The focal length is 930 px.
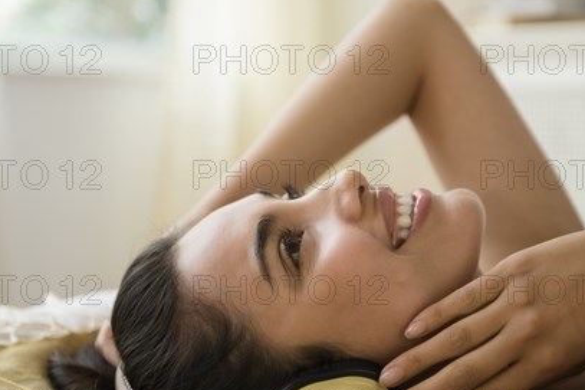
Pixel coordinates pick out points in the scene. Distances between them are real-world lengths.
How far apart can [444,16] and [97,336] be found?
869mm

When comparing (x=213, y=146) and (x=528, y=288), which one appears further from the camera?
(x=213, y=146)

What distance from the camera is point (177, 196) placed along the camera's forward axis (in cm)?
363

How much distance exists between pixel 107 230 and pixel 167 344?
243 centimetres

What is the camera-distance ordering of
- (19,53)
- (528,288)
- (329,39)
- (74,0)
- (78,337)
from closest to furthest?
(528,288)
(78,337)
(19,53)
(74,0)
(329,39)

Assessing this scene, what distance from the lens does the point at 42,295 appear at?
10.2 feet

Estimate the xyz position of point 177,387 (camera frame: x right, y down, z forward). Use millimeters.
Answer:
(-136, 228, 1105)

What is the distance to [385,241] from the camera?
1.15 metres

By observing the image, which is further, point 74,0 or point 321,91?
point 74,0

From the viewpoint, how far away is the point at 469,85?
1.71m

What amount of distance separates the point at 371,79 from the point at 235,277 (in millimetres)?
673

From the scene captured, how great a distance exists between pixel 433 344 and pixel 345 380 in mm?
107

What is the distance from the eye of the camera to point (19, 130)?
3.06 metres

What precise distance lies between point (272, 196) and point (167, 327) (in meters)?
0.23

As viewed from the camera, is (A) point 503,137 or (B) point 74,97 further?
(B) point 74,97

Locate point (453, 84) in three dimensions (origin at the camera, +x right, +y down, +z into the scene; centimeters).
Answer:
(30, -20, 171)

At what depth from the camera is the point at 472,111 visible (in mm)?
1693

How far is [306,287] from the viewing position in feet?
3.66

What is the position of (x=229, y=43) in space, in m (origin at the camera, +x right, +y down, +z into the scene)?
(-0.26, -0.61, 3.79)

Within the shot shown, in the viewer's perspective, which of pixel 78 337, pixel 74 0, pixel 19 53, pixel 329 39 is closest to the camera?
pixel 78 337

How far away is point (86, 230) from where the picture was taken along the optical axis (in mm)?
3370

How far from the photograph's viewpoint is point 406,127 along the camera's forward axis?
4258mm

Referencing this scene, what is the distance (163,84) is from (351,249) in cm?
280
